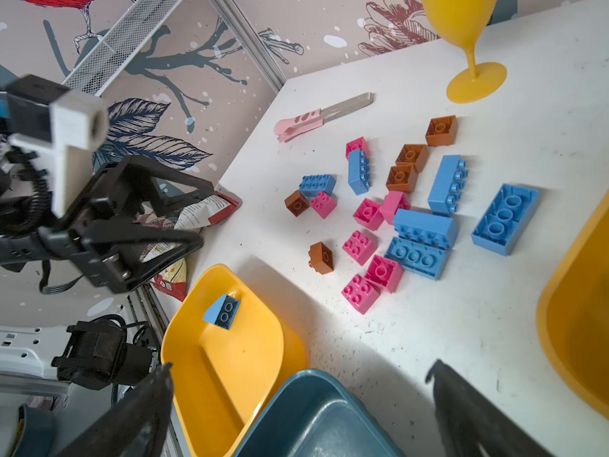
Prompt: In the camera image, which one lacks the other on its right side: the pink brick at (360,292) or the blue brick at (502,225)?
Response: The blue brick.

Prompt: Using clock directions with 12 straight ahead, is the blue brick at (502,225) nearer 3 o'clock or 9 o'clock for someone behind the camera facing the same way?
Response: 3 o'clock.

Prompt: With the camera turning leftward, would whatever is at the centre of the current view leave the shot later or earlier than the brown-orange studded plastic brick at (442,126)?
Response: Later.

